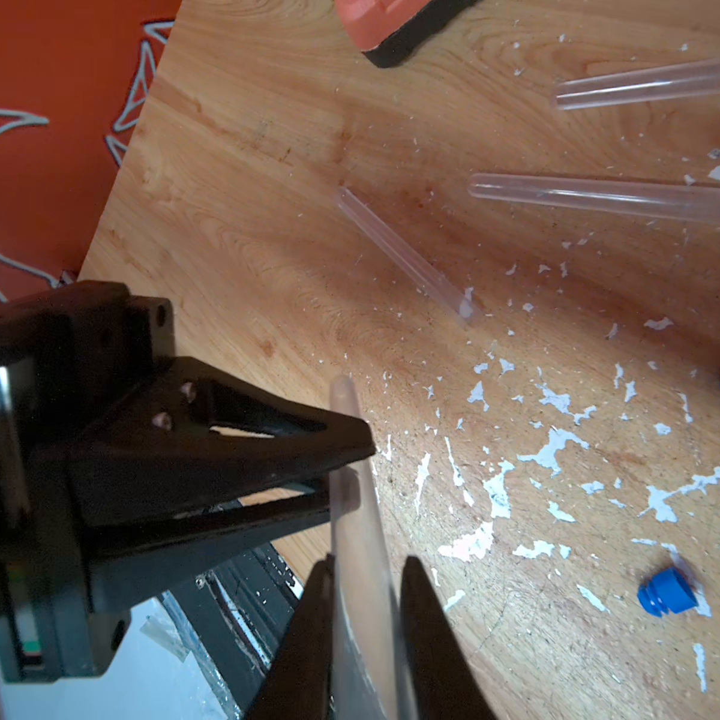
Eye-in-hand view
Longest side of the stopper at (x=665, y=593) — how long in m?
Approximately 0.023 m.
